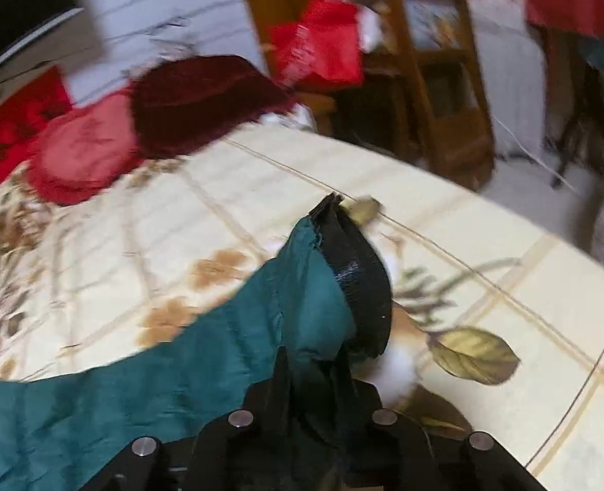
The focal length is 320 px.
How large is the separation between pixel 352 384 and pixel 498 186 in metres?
1.207

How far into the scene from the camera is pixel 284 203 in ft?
1.131

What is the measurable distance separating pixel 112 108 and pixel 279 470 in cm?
98.5

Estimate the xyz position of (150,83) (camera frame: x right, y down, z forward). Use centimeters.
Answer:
(-45.6, -50.6, 79.0)

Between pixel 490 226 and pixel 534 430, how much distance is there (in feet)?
0.598

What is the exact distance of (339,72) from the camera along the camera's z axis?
77.4 cm

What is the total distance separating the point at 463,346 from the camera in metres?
0.171

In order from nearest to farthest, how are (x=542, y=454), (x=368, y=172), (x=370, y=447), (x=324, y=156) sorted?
1. (x=370, y=447)
2. (x=542, y=454)
3. (x=368, y=172)
4. (x=324, y=156)

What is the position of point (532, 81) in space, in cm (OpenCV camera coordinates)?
(92.8, -70.1, 90.0)

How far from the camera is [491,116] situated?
916mm

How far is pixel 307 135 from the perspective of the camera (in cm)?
50.2

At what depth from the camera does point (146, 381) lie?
18.0cm

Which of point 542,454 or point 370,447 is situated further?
point 542,454

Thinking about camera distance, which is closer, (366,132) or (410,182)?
(410,182)

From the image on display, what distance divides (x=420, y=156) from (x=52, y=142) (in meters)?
1.121

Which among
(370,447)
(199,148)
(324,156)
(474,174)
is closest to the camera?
(370,447)

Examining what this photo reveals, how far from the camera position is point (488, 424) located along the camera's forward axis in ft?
0.423

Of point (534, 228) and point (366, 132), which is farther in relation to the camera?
point (366, 132)

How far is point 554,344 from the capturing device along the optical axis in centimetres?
14.9

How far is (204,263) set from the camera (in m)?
0.295

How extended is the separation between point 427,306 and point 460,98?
1055 mm

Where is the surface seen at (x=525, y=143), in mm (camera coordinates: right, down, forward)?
(963, -470, 1073)

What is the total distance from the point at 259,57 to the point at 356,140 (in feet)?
1.519
